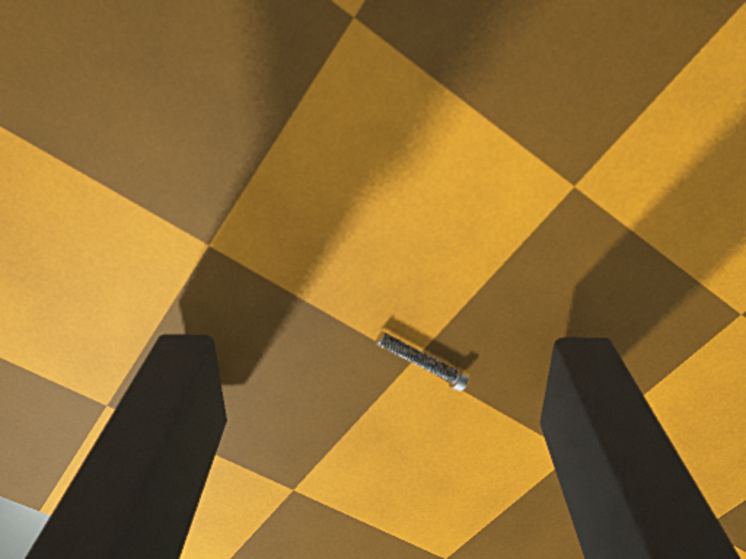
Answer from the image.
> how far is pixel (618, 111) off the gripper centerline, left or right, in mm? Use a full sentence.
The off-center distance of pixel (618, 111) from the gripper centerline is 38 mm to the right.
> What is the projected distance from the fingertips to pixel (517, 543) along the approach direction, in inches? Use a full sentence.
Measured along the approach axis, the fingertips are short of pixel (517, 543) by 0.3 in.
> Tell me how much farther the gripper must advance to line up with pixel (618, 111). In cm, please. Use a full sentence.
To be level with pixel (618, 111), the gripper must still advance 0.6 cm.
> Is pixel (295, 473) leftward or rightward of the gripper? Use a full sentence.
Compared with the jaws, pixel (295, 473) is off to the left.
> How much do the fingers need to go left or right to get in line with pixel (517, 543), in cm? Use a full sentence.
The horizontal offset in the image from the tool tip to pixel (517, 543) is 3.5 cm to the right.
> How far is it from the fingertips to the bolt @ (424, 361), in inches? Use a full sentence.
Measured at the fingertips, my distance to the bolt @ (424, 361) is 0.4 in.
